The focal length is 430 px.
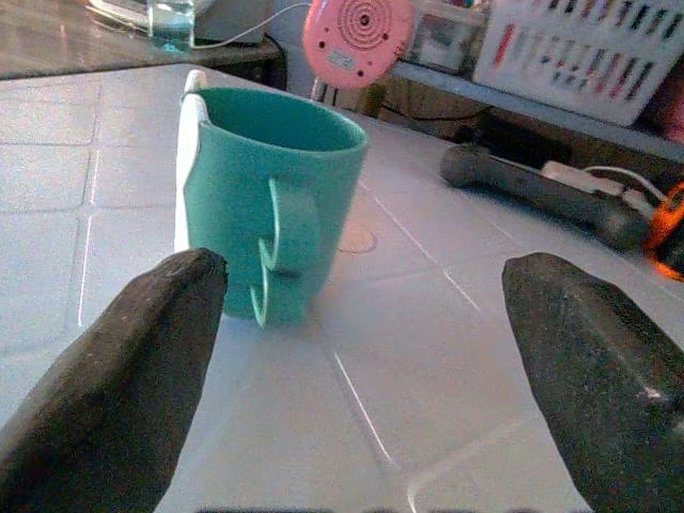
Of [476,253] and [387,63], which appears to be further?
[387,63]

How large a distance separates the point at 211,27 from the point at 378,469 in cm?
80.6

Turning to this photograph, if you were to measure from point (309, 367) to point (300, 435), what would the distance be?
0.118 feet

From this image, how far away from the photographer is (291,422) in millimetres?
170

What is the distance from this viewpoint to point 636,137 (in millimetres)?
564

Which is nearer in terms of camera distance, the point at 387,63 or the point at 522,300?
the point at 522,300

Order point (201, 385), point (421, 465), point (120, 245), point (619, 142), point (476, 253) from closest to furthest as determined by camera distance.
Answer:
point (201, 385) → point (421, 465) → point (120, 245) → point (476, 253) → point (619, 142)

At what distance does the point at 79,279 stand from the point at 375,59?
495 millimetres

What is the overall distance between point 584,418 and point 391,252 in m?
0.239

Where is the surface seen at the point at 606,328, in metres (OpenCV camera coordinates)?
(0.042, 0.012, 0.068)

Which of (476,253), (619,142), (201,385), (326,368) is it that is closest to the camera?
(201,385)

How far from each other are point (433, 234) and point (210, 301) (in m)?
0.283

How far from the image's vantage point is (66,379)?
0.058 m

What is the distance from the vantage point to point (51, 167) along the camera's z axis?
1.004 ft

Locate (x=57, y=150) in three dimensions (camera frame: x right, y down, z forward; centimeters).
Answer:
(-21.8, -7.6, 33.1)

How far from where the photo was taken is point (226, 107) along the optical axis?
0.703 feet

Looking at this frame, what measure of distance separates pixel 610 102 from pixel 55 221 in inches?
24.72

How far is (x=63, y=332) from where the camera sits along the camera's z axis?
182mm

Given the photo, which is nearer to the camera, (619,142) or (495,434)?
(495,434)

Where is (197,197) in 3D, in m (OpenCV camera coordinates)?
(-0.059, -0.022, 0.178)

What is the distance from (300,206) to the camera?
16.5 cm

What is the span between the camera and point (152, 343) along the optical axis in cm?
6.5

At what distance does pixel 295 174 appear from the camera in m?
0.167
